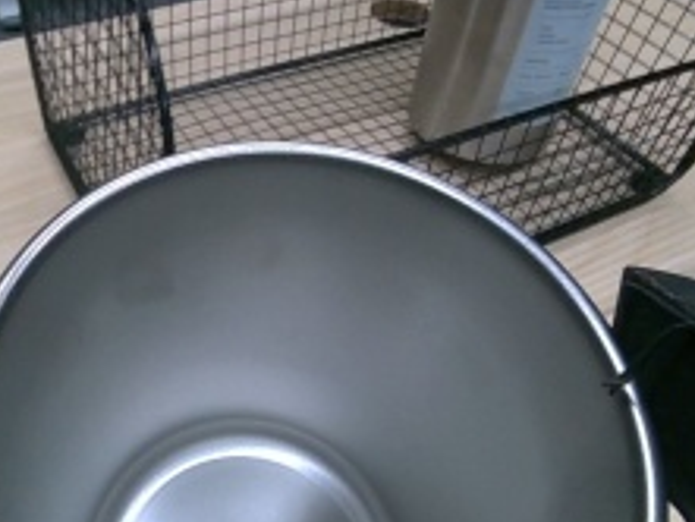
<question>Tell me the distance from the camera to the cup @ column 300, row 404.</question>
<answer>4.7 inches.</answer>
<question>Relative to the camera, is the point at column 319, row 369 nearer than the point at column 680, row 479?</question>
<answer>No.</answer>
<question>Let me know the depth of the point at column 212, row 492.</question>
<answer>4.4 inches.</answer>
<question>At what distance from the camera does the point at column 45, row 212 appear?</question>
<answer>13.9 inches.</answer>
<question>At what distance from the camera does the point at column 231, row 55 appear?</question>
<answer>19.1 inches.</answer>
